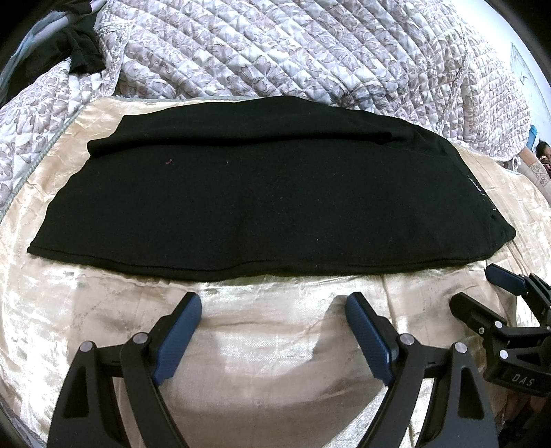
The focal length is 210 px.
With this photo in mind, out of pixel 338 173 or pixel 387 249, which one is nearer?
pixel 387 249

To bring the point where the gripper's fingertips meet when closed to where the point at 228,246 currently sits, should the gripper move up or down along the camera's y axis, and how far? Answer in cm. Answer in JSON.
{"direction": "up", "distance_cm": 2.9}

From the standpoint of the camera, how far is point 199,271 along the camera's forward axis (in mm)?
116

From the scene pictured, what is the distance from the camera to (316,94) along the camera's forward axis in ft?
1.076

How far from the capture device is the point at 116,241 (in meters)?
0.119

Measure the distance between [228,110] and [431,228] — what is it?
279 mm

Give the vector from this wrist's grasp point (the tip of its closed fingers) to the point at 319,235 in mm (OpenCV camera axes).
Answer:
(30, -35, 2)

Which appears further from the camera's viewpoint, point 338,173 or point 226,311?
point 338,173

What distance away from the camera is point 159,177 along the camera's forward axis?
16.3 cm

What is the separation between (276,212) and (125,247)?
0.353 ft

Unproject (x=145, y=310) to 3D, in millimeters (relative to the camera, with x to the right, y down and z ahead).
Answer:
(-73, 43, 99)

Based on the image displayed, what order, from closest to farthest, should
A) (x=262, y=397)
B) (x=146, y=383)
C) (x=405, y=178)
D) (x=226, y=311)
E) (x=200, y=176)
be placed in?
(x=146, y=383), (x=262, y=397), (x=226, y=311), (x=200, y=176), (x=405, y=178)

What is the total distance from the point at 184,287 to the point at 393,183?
0.662 feet

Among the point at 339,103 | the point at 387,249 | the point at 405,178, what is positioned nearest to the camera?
the point at 387,249

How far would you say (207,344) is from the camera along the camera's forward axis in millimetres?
93

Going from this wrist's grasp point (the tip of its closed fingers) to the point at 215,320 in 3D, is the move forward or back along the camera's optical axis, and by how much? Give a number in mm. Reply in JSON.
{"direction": "back", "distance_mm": 29}

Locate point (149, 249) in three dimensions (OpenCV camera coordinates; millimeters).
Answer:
(-79, 9, 120)

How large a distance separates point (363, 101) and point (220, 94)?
281 millimetres

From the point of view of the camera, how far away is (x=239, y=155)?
0.631 ft

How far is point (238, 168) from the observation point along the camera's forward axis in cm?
17.8

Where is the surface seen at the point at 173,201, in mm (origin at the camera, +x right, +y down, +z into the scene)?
(-75, -26, 147)

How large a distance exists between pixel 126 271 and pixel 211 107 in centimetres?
25.6

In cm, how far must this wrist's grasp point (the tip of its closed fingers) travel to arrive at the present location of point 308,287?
2.6

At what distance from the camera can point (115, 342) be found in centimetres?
8.2

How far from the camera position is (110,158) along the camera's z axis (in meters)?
0.179

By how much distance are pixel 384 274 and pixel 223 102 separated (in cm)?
32.6

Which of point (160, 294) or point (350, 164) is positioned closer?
point (160, 294)
